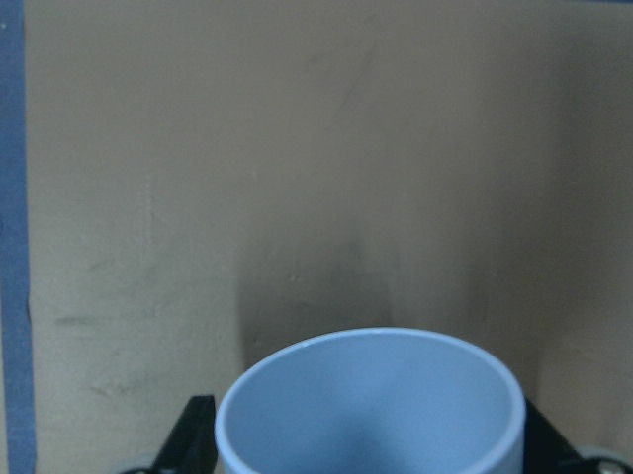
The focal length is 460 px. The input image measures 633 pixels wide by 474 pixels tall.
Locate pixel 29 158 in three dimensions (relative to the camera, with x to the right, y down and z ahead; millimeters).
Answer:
(-95, -26, 151)

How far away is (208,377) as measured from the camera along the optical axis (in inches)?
6.36

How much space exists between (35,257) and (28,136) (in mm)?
40

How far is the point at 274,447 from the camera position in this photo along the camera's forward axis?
0.14m

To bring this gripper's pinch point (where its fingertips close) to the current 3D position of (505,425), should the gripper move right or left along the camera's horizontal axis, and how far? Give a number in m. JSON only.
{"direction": "right", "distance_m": 0.043}

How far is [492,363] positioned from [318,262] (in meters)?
0.07

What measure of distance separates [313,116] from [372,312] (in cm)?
7.1

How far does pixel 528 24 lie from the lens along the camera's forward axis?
156mm

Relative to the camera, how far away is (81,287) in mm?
156

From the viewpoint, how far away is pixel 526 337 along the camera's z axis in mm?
167

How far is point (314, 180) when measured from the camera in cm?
15.7

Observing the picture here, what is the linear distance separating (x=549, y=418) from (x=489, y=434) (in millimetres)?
48

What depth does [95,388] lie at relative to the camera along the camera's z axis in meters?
0.16

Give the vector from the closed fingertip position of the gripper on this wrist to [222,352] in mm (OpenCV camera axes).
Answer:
(-46, -18, 1)

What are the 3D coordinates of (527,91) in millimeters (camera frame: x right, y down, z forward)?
(72, -51, 158)

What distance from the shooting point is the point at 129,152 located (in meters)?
0.15

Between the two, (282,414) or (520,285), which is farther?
(520,285)

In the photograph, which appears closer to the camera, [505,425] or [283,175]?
[505,425]

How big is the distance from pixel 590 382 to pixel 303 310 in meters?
0.11

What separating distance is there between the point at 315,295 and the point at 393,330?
2.9cm

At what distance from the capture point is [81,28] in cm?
14.8

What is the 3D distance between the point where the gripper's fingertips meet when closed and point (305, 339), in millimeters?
28

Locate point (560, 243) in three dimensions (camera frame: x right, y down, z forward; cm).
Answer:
(8.7, 0.2, 16.5)

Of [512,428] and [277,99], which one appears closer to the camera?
[512,428]
